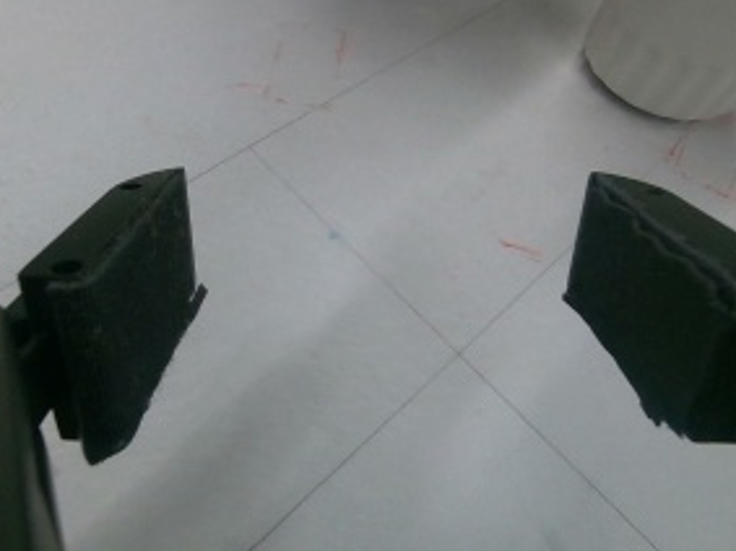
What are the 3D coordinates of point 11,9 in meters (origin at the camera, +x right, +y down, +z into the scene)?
(-0.132, -0.098, 0.199)

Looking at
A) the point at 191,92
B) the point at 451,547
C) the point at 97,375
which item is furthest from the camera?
the point at 191,92

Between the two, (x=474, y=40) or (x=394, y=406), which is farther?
(x=474, y=40)

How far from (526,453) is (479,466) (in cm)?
1.3

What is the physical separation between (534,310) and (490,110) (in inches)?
3.15

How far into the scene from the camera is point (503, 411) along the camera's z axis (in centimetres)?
15.2

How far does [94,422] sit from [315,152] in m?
0.12

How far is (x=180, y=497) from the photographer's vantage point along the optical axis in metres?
0.13

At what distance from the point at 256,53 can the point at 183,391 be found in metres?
0.13

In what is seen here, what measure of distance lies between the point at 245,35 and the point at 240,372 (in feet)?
0.43

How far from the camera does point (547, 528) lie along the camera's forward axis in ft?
0.45

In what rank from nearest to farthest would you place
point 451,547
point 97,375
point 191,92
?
point 97,375 < point 451,547 < point 191,92

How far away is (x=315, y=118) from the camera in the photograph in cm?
19.3

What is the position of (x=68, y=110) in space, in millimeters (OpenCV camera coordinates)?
(-99, -55, 180)

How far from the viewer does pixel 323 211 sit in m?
0.17

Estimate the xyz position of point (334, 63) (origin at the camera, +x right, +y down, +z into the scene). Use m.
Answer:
(-0.013, -0.079, 0.207)

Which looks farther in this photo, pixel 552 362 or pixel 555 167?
pixel 555 167

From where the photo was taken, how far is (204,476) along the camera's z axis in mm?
133

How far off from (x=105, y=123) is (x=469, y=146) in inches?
4.81

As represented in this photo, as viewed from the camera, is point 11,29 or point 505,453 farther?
point 11,29

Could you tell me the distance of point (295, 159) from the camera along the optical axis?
18.3 cm

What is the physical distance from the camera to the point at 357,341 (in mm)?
155

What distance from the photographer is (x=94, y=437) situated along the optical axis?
8.3 centimetres
